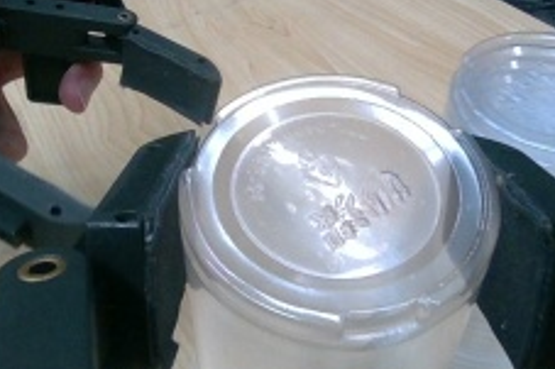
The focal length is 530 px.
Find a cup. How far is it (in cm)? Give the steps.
Location: (341, 201)
Edge pixels: (189, 260), (487, 260)
Size in pixels = 487 - 189 = 298 px
Actual size ~ 4.2 cm
Depth = focal length * actual size / size in pixels = 530 * 4.2 / 298 = 7.5 cm
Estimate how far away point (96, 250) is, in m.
0.067
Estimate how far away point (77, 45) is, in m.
0.202
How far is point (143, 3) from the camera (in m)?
0.536
